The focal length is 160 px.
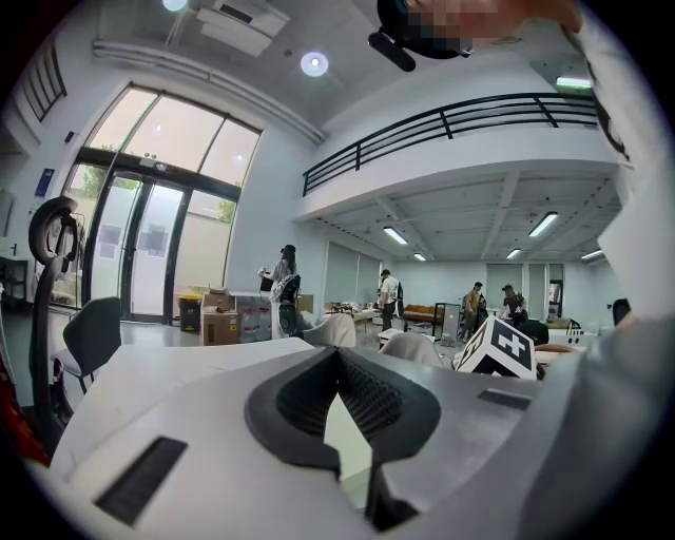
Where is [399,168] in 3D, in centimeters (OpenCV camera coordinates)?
(84.2, -135.7, 183.3)

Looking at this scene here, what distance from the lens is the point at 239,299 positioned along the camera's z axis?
2278mm

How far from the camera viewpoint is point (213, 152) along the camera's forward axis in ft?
7.610

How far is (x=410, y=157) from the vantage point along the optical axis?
1.724 metres

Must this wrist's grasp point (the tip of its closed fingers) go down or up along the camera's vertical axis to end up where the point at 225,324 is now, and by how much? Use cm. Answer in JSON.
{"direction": "down", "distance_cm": 69.3}

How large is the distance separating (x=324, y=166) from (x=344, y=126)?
1.214 m

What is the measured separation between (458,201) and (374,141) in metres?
1.837

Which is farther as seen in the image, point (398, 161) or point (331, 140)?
point (331, 140)

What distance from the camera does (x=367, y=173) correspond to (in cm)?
217.5

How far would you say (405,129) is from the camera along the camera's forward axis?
194.2 centimetres

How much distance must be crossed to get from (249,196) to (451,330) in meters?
5.414

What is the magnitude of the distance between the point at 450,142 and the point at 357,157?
160.8 cm

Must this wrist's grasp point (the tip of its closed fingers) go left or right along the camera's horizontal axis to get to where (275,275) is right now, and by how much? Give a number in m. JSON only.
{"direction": "left", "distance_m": 0.861}

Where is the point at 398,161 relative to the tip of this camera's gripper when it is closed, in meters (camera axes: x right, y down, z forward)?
(0.838, -1.525, 1.736)

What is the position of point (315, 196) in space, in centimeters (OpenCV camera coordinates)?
(-38.9, -143.9, 294.9)

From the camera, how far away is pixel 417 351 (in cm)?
81.4

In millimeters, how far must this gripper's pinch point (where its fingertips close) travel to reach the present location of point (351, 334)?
1117

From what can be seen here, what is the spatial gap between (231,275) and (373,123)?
402.3 cm

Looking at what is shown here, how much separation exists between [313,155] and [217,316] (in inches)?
171.67

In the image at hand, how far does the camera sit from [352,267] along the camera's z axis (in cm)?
532.1

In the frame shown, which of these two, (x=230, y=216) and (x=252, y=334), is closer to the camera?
(x=252, y=334)

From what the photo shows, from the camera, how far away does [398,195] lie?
2.522 meters

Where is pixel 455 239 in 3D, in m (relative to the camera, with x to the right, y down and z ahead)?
(3.464, -0.879, 3.977)

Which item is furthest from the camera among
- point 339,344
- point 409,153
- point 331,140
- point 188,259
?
point 331,140

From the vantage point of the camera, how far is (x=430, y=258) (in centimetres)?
535.5

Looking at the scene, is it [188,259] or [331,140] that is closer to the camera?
[188,259]

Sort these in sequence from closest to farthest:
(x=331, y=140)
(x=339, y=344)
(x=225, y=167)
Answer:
1. (x=339, y=344)
2. (x=225, y=167)
3. (x=331, y=140)
